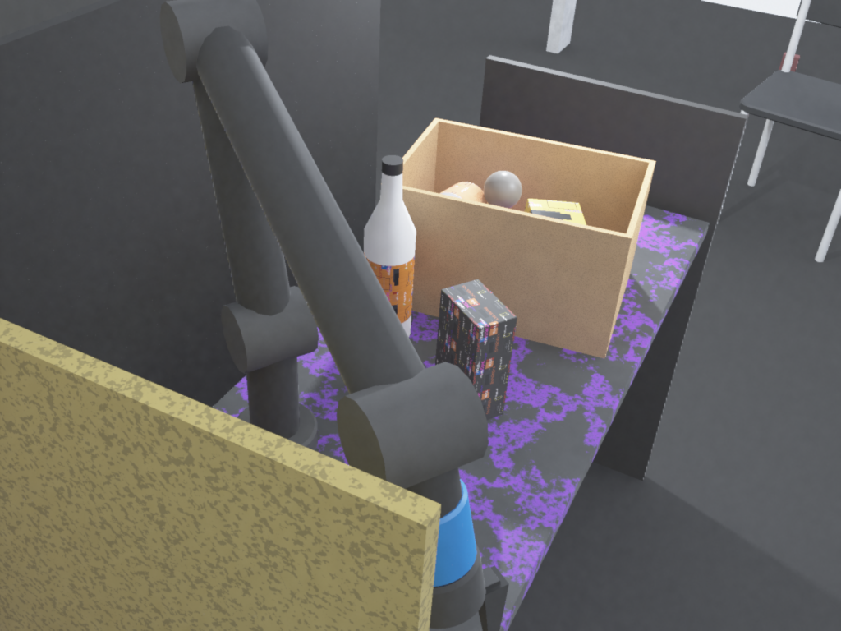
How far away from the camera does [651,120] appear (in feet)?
5.75

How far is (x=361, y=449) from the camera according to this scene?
2.326 feet

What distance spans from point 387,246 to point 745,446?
1.45 meters

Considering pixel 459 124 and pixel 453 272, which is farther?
pixel 459 124

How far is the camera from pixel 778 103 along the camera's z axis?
9.927 ft

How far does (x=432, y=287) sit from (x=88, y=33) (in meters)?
0.62

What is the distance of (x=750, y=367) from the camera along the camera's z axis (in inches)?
103.32

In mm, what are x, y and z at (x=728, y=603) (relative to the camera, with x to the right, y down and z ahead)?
(667, 623, 1965)

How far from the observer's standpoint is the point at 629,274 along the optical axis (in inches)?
63.21

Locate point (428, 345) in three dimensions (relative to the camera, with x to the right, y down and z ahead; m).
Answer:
(0.012, 0.047, 1.419)

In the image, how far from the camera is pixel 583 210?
1.57 meters

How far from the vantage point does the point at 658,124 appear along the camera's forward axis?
1752mm

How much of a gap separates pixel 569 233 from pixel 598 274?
0.08 metres

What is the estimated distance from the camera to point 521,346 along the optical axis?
4.691 ft

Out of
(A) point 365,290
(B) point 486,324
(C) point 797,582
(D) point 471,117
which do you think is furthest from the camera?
(D) point 471,117

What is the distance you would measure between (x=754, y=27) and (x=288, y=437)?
4.71m

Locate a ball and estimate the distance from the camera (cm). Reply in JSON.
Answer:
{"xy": [503, 189], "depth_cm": 145.6}

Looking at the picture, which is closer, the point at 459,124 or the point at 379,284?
the point at 379,284
